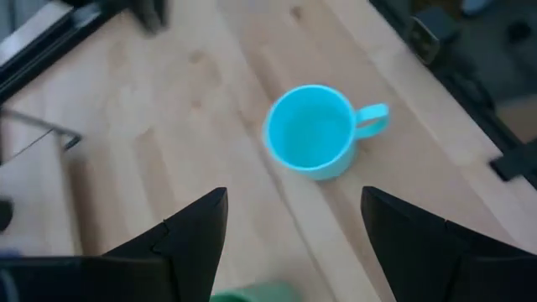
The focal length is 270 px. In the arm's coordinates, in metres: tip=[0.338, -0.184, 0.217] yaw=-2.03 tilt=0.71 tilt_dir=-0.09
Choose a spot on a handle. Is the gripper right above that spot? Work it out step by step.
Handle: pixel (375, 111)
Going straight down, the gripper lands at: (337, 226)
Gap right in the image ≈ 0.047 m
Gap up in the image ≈ 0.098 m
Image right, in the arm's axes = (cos(yaw), sin(yaw)) = (cos(-2.03), sin(-2.03)) = (-0.443, -0.896)
Image up, in the arm's axes = (-sin(yaw), cos(yaw)) = (0.896, -0.443)
Move = gap right × image right + gap up × image up = 0.047 × (-0.443, -0.896) + 0.098 × (0.896, -0.443) = (0.067, -0.086) m
Target = tip + move = (0.338, -0.184) + (0.067, -0.086) = (0.405, -0.270) m
Distance to move = √(0.067² + (-0.086)²) = 0.109 m
Lined up (within 0.02 m)? 0.109 ≥ 0.02, so no
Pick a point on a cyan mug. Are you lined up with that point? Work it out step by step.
Cyan mug: pixel (314, 130)
Going straight down, the gripper lands at: (337, 226)
Gap right in the image ≈ -0.018 m
Gap up in the image ≈ 0.111 m
Image right, in the arm's axes = (cos(yaw), sin(yaw)) = (cos(-2.03), sin(-2.03)) = (-0.443, -0.896)
Image up, in the arm's axes = (-sin(yaw), cos(yaw)) = (0.896, -0.443)
Move = gap right × image right + gap up × image up = -0.018 × (-0.443, -0.896) + 0.111 × (0.896, -0.443) = (0.107, -0.033) m
Target = tip + move = (0.338, -0.184) + (0.107, -0.033) = (0.445, -0.217) m
Distance to move = √(0.107² + (-0.033)²) = 0.112 m
Lined up (within 0.02 m)? 0.112 ≥ 0.02, so no
